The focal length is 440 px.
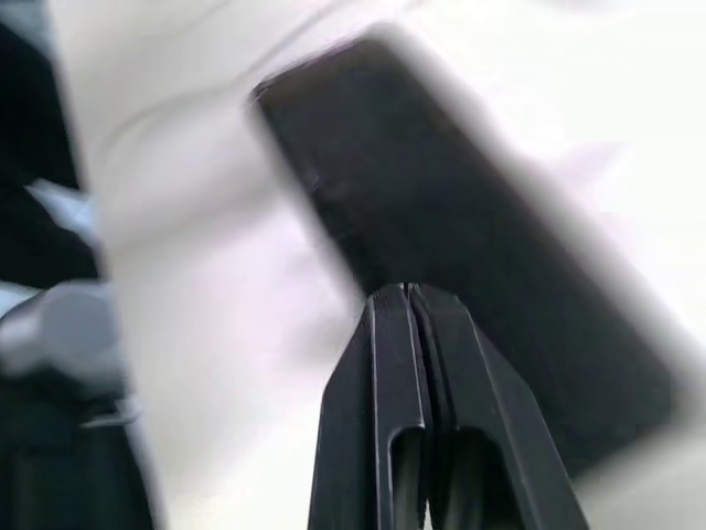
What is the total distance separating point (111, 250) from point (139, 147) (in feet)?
0.20

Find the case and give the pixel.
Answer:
[463,222]

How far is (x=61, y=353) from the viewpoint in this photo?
333 mm

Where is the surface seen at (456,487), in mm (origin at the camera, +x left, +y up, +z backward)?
(-15, -31, -61)

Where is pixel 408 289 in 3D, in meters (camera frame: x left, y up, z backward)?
(-0.012, -0.005, -0.086)

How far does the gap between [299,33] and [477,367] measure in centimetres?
23.6

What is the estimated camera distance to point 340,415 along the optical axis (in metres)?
0.06

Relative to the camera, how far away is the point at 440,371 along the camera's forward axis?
2.55 inches

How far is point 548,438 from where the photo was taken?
2.29 inches

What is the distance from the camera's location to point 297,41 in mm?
242

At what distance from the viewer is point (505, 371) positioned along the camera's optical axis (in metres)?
0.07

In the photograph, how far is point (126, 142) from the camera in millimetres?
239

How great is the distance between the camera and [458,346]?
6.8cm
